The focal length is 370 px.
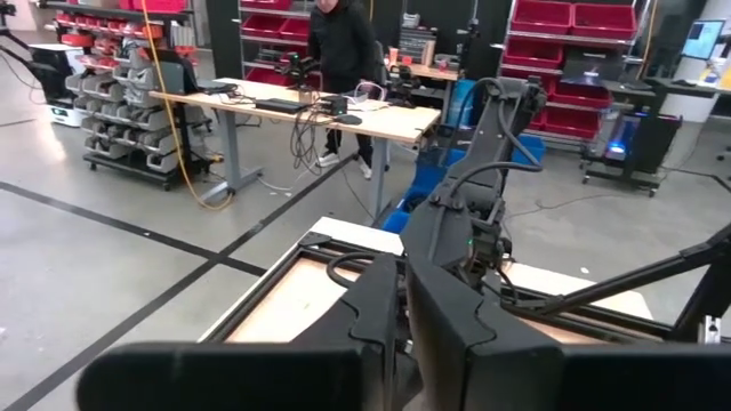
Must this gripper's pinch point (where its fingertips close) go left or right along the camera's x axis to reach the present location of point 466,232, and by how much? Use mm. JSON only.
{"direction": "right", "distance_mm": 84}

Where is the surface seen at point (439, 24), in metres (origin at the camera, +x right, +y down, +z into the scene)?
(0.826, -2.153, 4.297)

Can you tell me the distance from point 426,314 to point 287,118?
7.096 ft

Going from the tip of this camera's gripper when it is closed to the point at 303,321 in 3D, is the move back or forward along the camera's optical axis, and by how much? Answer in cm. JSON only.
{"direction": "forward", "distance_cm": 54.4}

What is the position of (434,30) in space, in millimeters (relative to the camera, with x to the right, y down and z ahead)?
(781, -2109, 4345)

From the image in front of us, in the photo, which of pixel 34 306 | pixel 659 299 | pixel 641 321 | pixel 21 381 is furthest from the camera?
pixel 659 299

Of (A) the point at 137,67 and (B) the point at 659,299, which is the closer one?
(B) the point at 659,299

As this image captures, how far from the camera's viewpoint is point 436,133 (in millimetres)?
2573

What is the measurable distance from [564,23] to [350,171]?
2.629 m

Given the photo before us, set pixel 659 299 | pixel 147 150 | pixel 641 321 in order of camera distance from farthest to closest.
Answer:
pixel 147 150, pixel 659 299, pixel 641 321

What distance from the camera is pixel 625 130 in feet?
11.453

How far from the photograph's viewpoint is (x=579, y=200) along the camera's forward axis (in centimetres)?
320.0

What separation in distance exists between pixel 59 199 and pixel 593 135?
4.846 meters

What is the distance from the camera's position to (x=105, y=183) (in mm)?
2919

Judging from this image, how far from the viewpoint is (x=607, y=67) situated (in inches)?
139.04

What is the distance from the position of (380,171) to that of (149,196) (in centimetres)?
178.9

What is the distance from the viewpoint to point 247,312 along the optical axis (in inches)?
25.88

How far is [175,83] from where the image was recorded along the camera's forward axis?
2.380 m

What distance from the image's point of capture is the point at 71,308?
1759 millimetres

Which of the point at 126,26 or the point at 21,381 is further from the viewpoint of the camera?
the point at 126,26

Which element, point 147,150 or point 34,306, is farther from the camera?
point 147,150

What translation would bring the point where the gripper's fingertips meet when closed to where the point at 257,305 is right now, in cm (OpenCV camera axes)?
(-21.4, 15.9, 57.0)

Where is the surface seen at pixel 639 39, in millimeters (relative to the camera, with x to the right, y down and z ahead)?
(2577, -1614, 3481)

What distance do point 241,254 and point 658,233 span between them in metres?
3.015

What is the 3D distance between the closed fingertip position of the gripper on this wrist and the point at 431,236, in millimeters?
243

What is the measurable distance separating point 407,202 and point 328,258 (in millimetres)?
1680

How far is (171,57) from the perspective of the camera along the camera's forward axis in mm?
2339
